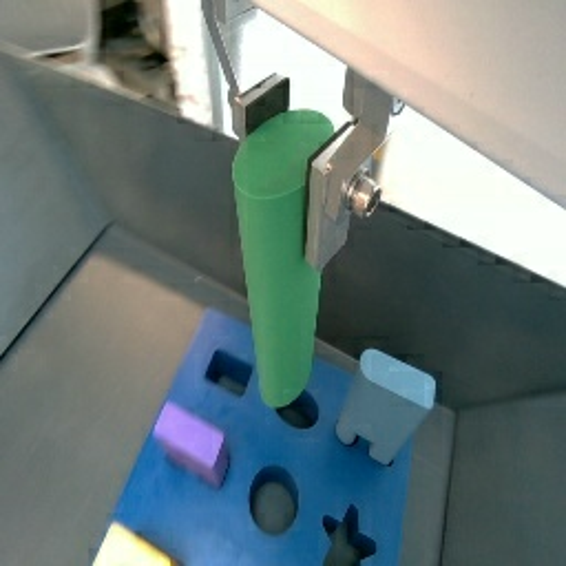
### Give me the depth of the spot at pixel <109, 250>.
Roughly 18.7 inches.

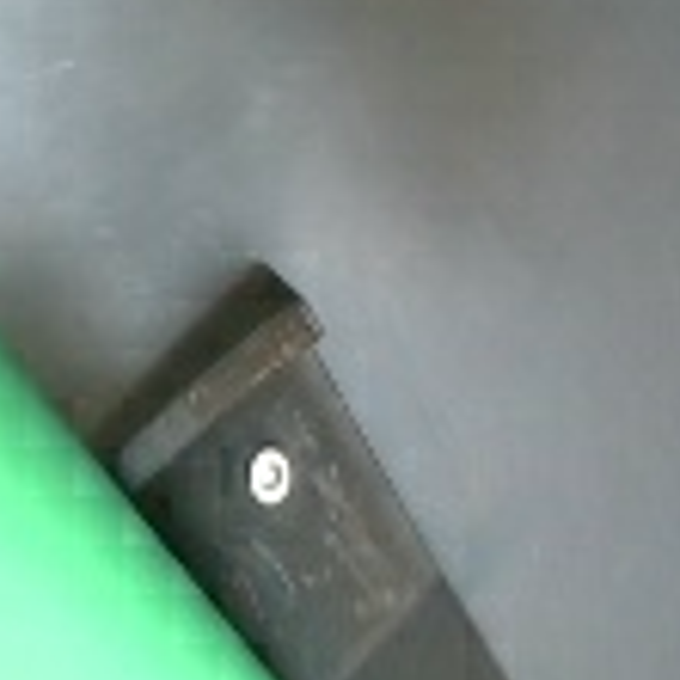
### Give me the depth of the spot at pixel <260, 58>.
Roughly 9.5 inches.

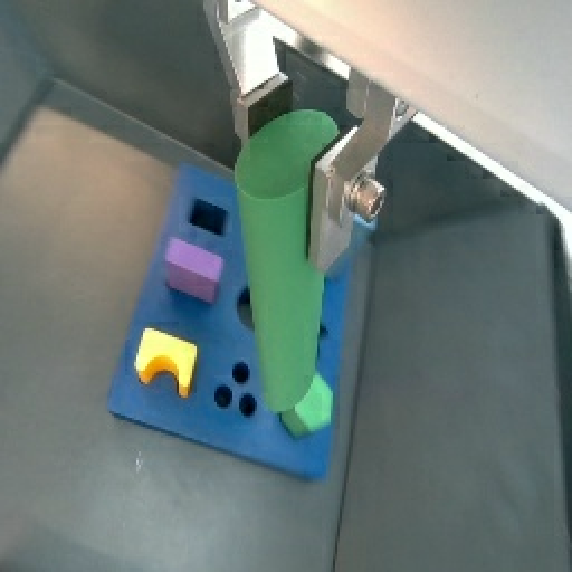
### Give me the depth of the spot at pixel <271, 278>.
Roughly 5.8 inches.

